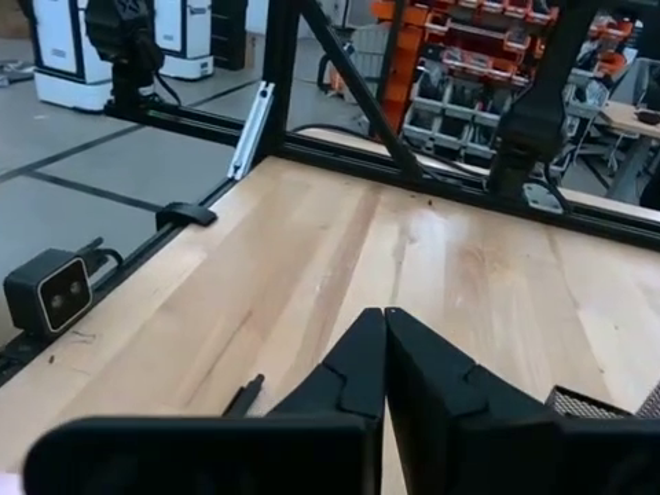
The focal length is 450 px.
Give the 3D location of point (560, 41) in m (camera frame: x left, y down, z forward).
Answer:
(-0.279, -0.249, 0.528)

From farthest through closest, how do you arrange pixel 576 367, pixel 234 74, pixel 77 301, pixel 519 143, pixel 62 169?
pixel 234 74 > pixel 62 169 > pixel 519 143 > pixel 576 367 > pixel 77 301

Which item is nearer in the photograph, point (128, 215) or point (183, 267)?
point (183, 267)

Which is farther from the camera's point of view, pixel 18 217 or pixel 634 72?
pixel 634 72

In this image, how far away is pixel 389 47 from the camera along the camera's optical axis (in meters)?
2.32

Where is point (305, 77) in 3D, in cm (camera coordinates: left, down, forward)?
(22.0, -156.3, 408.2)

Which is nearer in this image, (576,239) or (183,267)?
(183,267)

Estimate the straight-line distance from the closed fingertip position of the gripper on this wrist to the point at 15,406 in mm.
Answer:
269

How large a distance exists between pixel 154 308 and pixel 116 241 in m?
1.59

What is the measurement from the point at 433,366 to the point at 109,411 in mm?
267

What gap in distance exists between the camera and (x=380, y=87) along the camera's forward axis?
2448mm

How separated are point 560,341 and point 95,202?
6.796 feet

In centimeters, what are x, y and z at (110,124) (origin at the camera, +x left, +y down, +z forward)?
(141.0, -79.1, 285.8)

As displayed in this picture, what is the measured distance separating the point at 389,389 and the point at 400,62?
97.53 inches

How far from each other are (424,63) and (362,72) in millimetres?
471

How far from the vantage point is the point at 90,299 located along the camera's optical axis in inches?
13.33

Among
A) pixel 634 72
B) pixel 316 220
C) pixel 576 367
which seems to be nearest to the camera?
pixel 576 367

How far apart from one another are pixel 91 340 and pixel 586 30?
0.61m

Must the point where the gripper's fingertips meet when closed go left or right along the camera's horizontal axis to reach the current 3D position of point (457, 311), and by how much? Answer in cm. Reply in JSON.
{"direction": "right", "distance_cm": 10.9}

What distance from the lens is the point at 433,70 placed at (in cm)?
211.7

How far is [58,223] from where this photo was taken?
1.83 metres

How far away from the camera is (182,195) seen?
7.231 ft

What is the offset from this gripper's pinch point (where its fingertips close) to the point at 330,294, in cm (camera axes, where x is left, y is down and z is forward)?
(1.2, 2.5, 30.3)

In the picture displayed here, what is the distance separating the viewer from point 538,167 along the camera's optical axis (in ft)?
2.11

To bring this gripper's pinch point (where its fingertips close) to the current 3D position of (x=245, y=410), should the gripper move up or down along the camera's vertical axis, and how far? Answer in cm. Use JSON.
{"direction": "down", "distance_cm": 8.8}

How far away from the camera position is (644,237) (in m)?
0.61

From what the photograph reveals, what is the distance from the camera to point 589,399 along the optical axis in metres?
0.29
